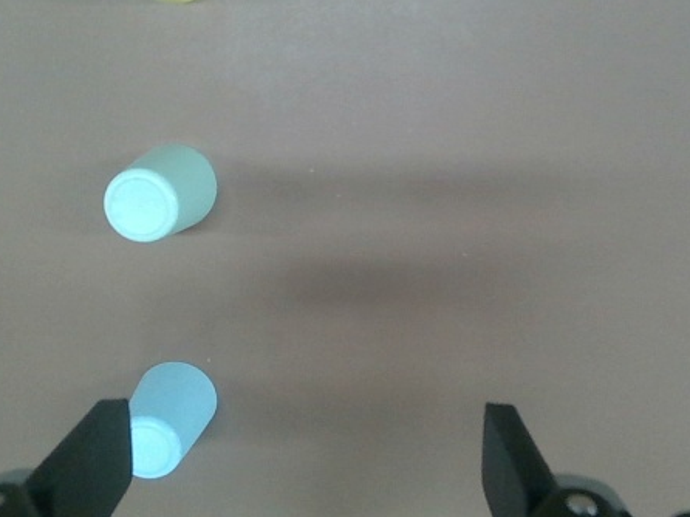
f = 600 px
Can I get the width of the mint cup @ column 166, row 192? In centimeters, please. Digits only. 6
